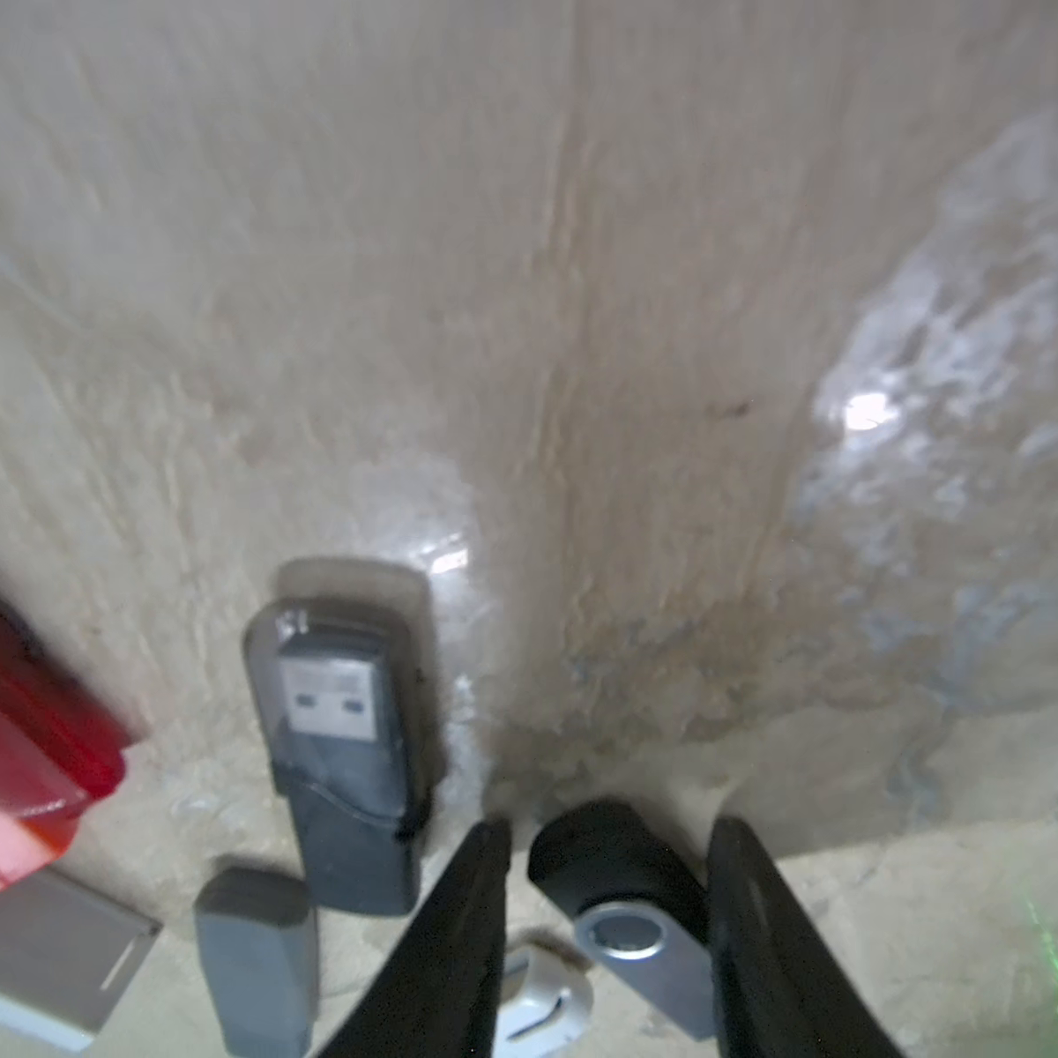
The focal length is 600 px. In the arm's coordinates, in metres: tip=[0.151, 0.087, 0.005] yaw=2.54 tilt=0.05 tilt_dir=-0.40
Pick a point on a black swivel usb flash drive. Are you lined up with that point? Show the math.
Black swivel usb flash drive: at (626, 882)
Spot straight below the gripper: (610, 862)
Offset right in the image ≈ 0.002 m
Offset up in the image ≈ 0.002 m
Image right, in the arm's axes = (cos(yaw), sin(yaw)) = (cos(2.54), sin(2.54)) = (-0.824, 0.566)
Image up, in the arm's axes = (-sin(yaw), cos(yaw)) = (-0.566, -0.824)
Move = offset right · image right + offset up · image up = 0.002 · (-0.824, 0.566) + 0.002 · (-0.566, -0.824) = (-0.003, -0.001) m
Target = tip + move = (0.151, 0.087) + (-0.003, -0.001) = (0.148, 0.086) m
Distance to move = √((-0.003)² + (-0.001)²) = 0.003 m
Lined up (within 0.02 m)? 0.003 < 0.02, so yes
